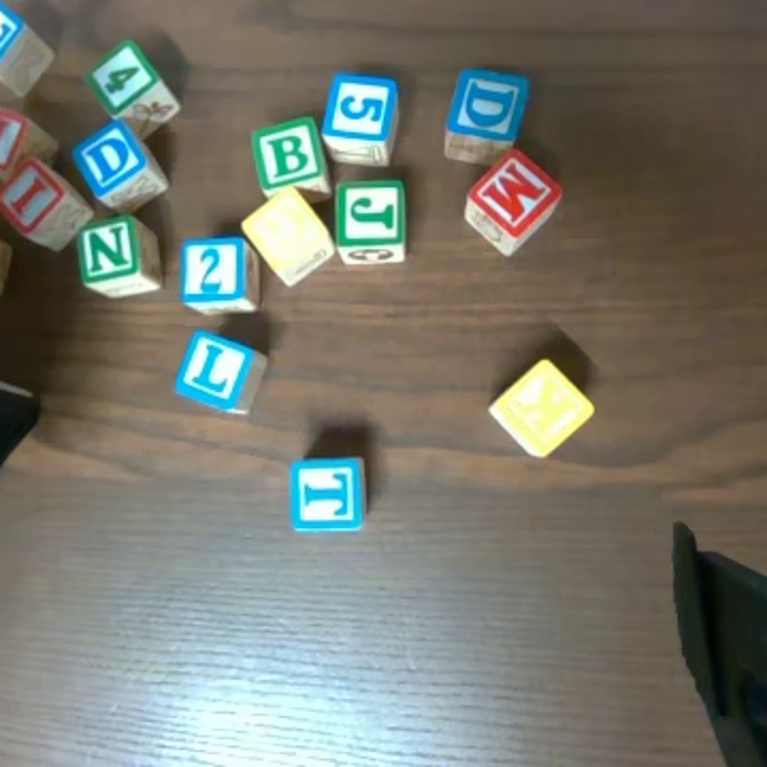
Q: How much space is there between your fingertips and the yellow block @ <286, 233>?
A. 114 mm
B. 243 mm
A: B
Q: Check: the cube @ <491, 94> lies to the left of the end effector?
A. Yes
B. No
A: B
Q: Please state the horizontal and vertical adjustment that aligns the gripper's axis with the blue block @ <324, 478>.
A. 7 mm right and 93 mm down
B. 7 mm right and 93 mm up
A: A
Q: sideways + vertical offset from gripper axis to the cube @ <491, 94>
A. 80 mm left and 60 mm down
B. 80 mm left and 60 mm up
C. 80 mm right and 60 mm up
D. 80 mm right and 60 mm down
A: C
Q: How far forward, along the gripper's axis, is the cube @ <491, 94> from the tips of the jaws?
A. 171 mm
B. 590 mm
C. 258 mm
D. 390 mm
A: C
